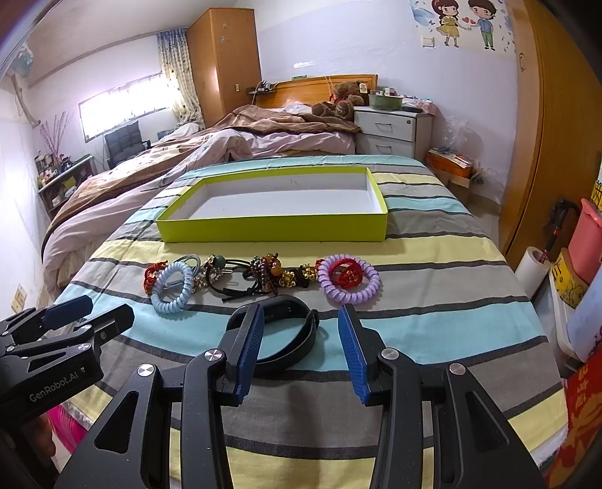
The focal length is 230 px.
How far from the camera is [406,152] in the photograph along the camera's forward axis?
1.124 metres

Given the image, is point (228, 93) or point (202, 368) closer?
point (202, 368)

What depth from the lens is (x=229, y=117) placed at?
1995mm

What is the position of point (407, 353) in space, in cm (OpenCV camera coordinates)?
(7.4, 6.8, 13.5)

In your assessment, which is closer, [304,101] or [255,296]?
[255,296]

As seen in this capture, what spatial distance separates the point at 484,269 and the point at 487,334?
0.083 m

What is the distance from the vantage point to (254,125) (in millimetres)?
1075

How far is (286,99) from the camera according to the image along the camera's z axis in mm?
1945

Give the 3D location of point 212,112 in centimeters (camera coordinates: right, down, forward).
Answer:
(-102.2, -164.7, 221.9)

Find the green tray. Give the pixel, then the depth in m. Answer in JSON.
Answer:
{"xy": [270, 227], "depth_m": 0.239}

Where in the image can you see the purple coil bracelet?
(347, 279)

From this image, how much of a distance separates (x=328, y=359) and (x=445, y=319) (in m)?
0.098

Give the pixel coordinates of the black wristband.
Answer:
[290, 330]

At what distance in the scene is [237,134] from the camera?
0.865m

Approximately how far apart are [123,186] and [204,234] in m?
0.769

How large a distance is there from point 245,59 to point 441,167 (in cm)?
230.6

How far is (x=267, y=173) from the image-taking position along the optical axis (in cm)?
35.9

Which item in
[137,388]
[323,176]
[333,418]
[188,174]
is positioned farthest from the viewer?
[188,174]

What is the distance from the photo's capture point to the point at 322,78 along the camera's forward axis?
1571mm

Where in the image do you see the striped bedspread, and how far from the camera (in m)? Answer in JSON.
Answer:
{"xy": [432, 323], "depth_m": 0.150}

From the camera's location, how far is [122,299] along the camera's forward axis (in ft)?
0.643
